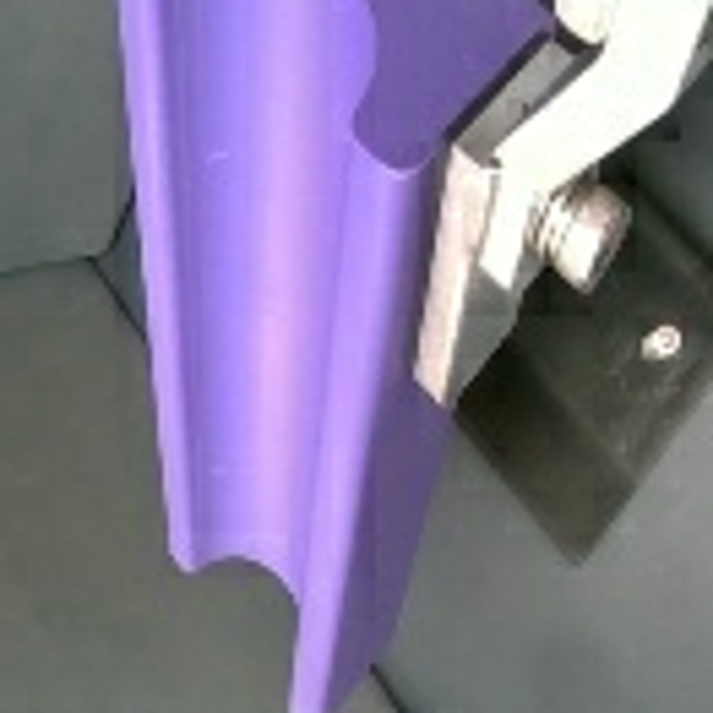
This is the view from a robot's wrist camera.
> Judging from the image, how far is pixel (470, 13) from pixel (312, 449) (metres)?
distance from pixel (470, 13) to pixel (312, 449) is roughly 0.100 metres
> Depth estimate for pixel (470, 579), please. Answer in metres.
From the viewpoint of this photo, pixel (470, 579) is 0.426 metres away.
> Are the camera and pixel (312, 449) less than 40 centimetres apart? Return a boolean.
True
